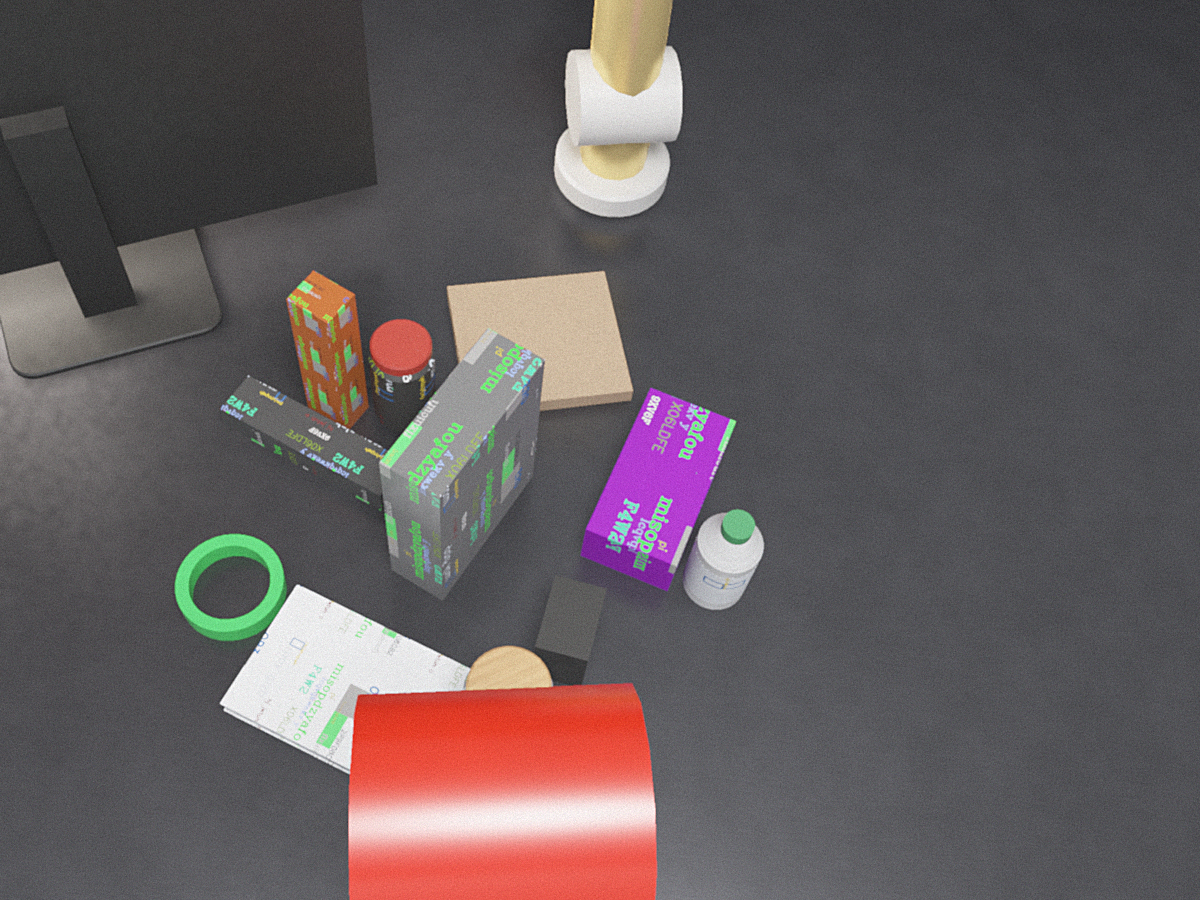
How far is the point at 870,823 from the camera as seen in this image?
1.151 m

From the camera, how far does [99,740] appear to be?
3.669ft

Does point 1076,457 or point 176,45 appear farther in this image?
point 1076,457

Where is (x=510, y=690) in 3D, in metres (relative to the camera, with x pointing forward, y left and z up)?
(0.532, 0.038, -0.103)

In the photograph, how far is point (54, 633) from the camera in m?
1.162

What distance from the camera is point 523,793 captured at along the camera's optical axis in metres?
0.484

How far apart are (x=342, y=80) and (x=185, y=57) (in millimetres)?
155

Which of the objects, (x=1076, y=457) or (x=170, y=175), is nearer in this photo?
(x=170, y=175)

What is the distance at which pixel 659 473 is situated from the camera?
1.237 meters

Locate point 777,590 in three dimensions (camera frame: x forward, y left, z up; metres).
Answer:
(1.256, -0.179, -0.142)

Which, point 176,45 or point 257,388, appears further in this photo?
point 257,388

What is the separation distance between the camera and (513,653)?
3.432 feet

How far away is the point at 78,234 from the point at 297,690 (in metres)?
0.496

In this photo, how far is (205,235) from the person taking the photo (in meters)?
1.400

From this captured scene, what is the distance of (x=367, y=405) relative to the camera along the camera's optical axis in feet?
4.290

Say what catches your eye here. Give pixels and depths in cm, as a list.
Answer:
- book [328,675]: 114.7 cm
- bottle [723,559]: 115.6 cm

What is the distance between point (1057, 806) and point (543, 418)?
2.085 ft

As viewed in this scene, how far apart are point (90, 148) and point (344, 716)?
1.905 ft
